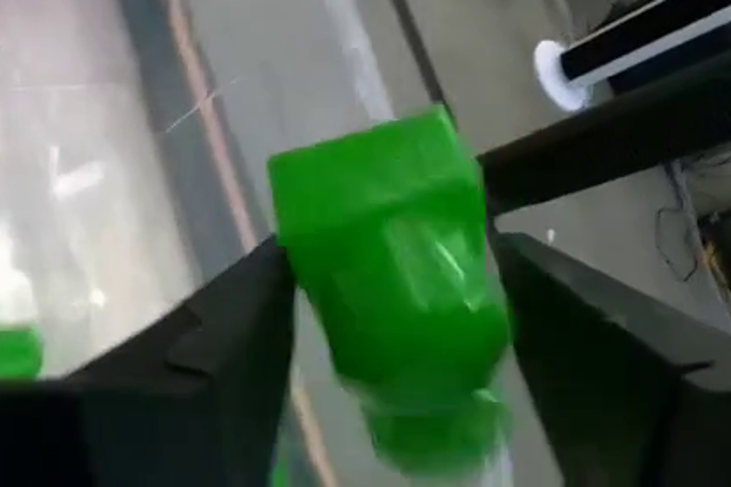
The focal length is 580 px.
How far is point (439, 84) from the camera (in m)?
1.789
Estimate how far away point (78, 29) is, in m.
0.302
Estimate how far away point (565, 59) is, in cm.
219.3
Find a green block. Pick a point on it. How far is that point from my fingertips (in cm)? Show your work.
Where the fingertips would meet: pixel (394, 267), depth ≈ 10.9 cm
Green block: pixel (386, 275), depth ≈ 9.1 cm
Ahead = object depth - fingertip depth = 9.1 - 10.9 = -1.8 cm
Right of the fingertips ≈ -0.3 cm
Down from the fingertips ≈ -0.2 cm
Straight-line distance = √(ahead² + right² + down²) = √((-1.8)² + (-0.3)² + (-0.2)²) = 1.8 cm
